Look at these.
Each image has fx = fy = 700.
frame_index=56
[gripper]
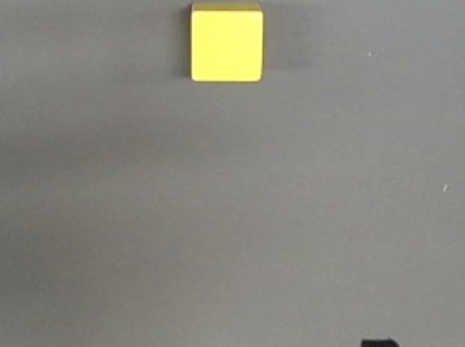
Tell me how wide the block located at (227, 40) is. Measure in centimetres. Roughly 5.3 cm.
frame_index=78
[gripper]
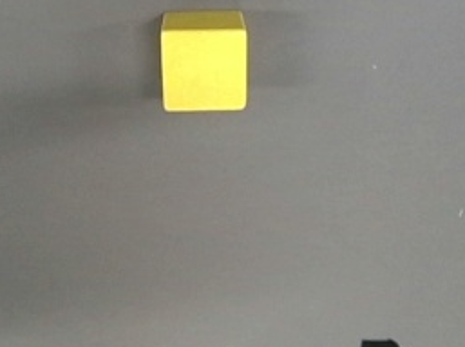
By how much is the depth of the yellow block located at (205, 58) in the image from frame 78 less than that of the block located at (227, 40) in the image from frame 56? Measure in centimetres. 8.0 cm.
